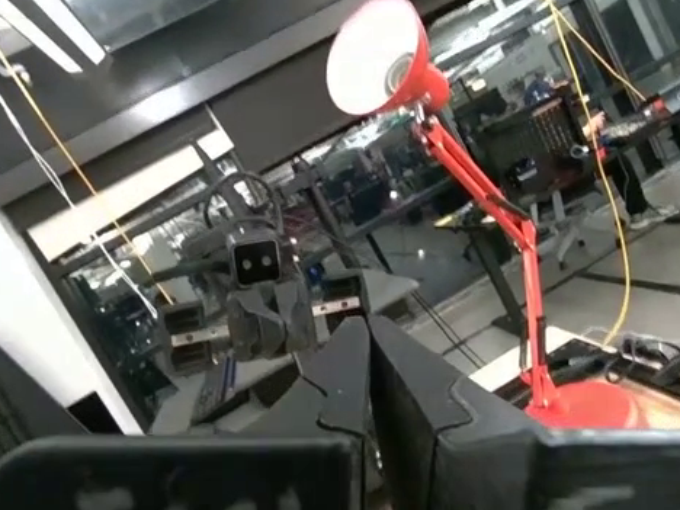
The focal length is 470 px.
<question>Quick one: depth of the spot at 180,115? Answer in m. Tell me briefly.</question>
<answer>Depth: 3.23 m.</answer>
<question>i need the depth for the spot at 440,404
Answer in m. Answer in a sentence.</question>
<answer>That's 0.06 m.</answer>
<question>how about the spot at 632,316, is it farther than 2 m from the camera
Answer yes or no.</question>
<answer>Yes</answer>
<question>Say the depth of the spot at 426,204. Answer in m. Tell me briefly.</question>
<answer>Roughly 3.76 m from the viewpoint.</answer>
